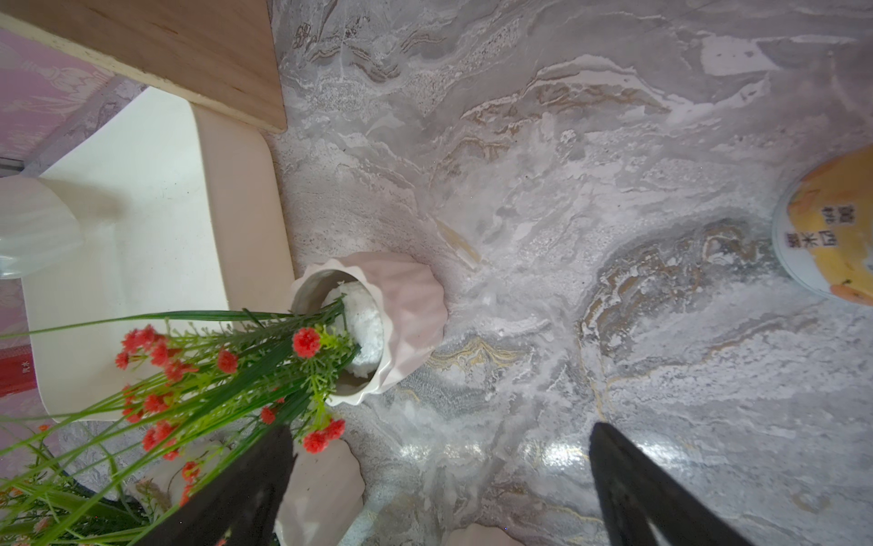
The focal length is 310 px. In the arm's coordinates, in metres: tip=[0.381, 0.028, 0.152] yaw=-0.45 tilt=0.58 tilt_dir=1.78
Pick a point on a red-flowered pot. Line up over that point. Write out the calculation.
Red-flowered pot: at (401, 312)
Where the gripper would land: (510, 339)
Offset right in the image: about -0.055 m
Offset up in the image: about 0.024 m
Image right, in the arm's axes = (cos(yaw), sin(yaw)) = (cos(-0.45), sin(-0.45)) = (0.900, -0.435)
Image up, in the arm's axes = (-sin(yaw), cos(yaw)) = (0.435, 0.900)
Move = offset right * image right + offset up * image up = -0.055 * (0.900, -0.435) + 0.024 * (0.435, 0.900) = (-0.039, 0.046) m
New position = tip + move = (0.381, 0.028) + (-0.039, 0.046) = (0.342, 0.074) m
Distance to move = sqrt((-0.039)^2 + 0.046^2) = 0.060 m
Lined up before moving (within 0.02 m)? 0.060 >= 0.02, so no
